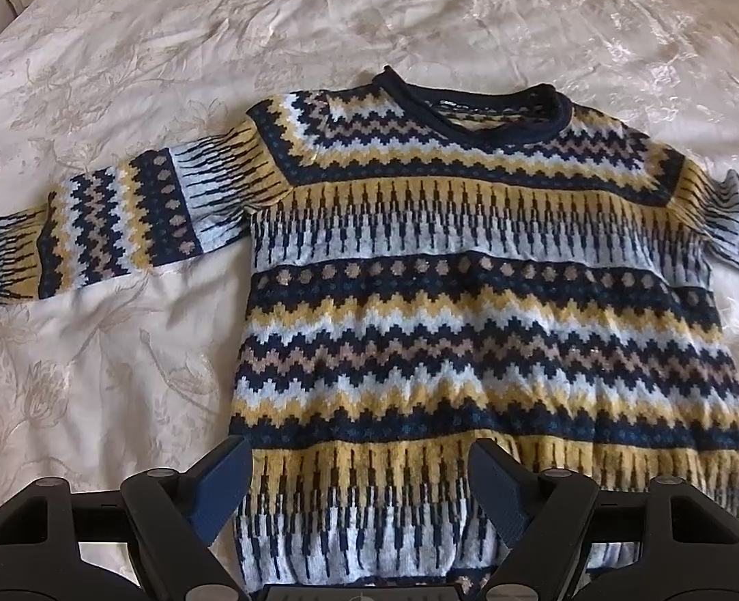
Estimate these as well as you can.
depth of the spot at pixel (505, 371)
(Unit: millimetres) 308 mm, roughly.
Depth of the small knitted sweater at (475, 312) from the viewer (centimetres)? It's 33.3 cm away.
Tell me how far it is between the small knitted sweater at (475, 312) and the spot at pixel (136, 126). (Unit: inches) Somewhere around 14.3 in.
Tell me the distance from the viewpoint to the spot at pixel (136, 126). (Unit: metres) It's roughly 0.441 m from the lens.
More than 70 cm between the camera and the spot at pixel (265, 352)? no
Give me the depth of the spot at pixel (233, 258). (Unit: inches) About 14.4 in from the camera.
